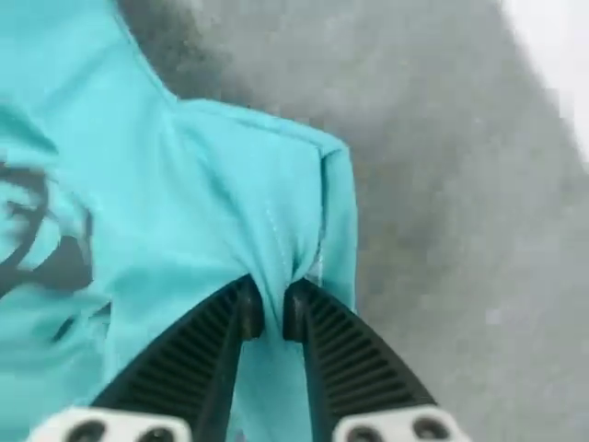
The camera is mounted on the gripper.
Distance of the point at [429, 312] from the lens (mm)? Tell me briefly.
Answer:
Somewhere near 276 millimeters.
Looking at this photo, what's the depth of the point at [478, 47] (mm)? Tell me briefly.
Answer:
258 millimeters or so.
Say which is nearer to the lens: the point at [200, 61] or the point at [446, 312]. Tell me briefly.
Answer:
The point at [200, 61] is closer.
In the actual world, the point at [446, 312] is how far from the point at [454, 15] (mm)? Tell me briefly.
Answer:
The distance is about 187 millimeters.
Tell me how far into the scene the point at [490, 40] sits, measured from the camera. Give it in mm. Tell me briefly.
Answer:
I'd say 260 millimeters.
